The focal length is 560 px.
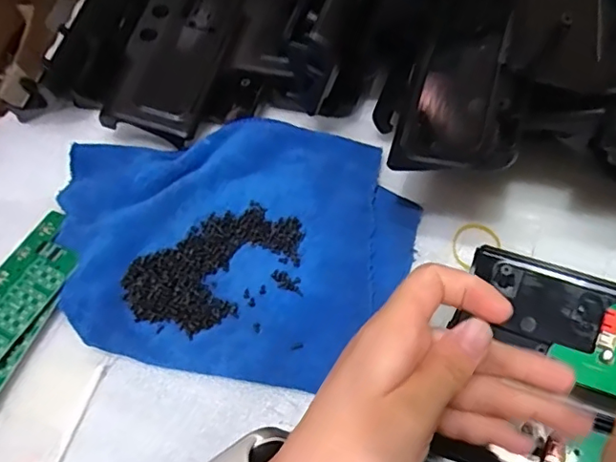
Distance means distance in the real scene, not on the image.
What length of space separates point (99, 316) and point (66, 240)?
65mm

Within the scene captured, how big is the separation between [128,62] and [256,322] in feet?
0.708

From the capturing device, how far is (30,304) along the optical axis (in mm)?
361

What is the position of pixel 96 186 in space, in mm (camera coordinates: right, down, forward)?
(-139, -27, 397)

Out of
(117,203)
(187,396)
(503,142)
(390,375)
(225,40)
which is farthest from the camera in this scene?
(225,40)

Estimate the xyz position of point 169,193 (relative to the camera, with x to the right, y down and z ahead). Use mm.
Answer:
(-89, -22, 385)

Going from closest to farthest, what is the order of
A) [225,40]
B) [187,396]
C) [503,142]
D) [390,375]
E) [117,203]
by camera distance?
[390,375], [503,142], [187,396], [117,203], [225,40]

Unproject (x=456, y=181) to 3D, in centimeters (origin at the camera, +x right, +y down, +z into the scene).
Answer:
(9.6, -3.0, 35.3)

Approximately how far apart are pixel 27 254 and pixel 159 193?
9.5 cm

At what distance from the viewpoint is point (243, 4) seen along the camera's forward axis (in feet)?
1.438

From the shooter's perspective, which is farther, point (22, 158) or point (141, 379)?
point (22, 158)

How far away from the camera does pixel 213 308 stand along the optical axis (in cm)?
34.3

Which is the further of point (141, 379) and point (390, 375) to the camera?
point (141, 379)

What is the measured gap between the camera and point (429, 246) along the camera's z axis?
33.5cm

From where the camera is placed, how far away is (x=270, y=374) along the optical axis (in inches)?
12.52

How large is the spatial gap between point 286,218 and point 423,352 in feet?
0.526

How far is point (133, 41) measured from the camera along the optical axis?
426mm

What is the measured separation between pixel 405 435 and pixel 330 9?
23.3cm

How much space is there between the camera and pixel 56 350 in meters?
0.353

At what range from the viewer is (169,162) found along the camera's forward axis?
39.3cm

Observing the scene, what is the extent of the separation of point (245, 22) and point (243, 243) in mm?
171

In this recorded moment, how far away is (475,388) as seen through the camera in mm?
233

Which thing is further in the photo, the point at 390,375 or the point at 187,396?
the point at 187,396
